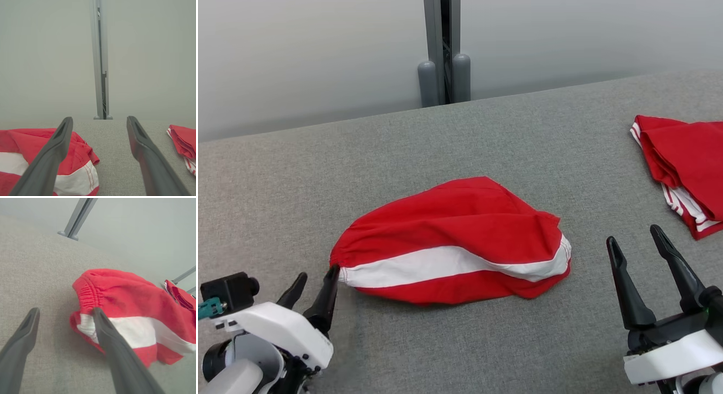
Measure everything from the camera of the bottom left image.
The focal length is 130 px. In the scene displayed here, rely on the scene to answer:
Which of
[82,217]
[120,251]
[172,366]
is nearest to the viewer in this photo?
[172,366]

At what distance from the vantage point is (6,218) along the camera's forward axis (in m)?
0.235

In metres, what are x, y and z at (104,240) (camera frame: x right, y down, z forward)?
(0.031, -0.299, 0.753)

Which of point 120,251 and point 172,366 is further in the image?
point 120,251

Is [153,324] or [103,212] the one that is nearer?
[153,324]

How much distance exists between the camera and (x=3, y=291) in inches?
5.70

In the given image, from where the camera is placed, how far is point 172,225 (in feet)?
2.610

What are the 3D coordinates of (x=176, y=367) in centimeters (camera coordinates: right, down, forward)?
(15.4, 14.0, 28.6)

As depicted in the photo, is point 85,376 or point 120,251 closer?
point 85,376

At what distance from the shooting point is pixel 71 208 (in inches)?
22.10

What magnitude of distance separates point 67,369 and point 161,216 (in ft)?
2.713

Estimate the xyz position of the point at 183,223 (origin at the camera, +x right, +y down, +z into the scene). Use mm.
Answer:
(441, -383, 801)

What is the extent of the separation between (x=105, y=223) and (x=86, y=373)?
26.83 inches

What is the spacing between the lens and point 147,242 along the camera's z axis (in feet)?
2.778

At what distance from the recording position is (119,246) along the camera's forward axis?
814 mm

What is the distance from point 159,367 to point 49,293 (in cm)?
22.7

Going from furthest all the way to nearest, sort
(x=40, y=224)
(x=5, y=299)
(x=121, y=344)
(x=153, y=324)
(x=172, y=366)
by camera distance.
(x=40, y=224) > (x=172, y=366) > (x=153, y=324) > (x=5, y=299) > (x=121, y=344)

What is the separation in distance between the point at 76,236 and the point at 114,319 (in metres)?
0.641

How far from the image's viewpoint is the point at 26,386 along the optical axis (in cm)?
11.0

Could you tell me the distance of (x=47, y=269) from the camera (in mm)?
215

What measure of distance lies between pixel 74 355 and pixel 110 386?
6.0cm

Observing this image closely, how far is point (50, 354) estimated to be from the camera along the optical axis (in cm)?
14.1

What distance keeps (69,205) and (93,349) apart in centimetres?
59.0
